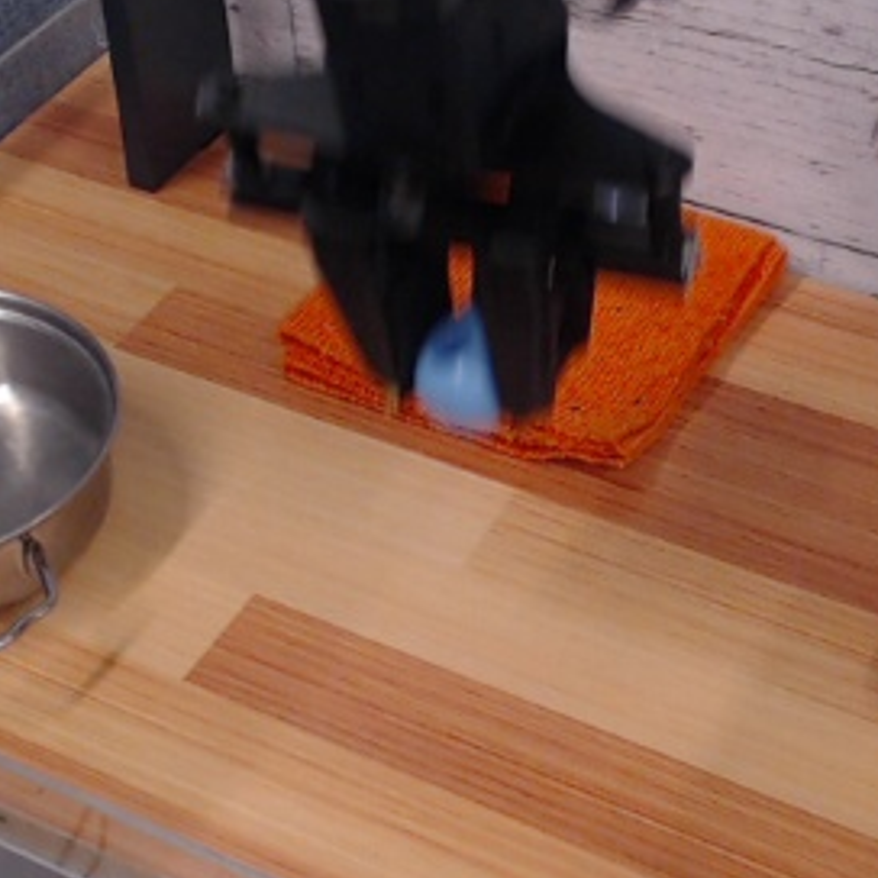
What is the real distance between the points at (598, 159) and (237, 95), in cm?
7.8
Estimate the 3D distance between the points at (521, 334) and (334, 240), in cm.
4.2
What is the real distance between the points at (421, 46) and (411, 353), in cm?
8.9
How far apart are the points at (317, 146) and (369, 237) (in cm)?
2.1
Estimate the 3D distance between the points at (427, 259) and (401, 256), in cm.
1.2
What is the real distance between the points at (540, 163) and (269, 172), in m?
0.067
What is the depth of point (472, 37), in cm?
35.0
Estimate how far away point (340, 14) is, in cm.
35.0
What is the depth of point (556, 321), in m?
0.385
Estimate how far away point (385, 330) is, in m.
0.409
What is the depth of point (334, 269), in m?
0.399
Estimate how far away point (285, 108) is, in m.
0.383
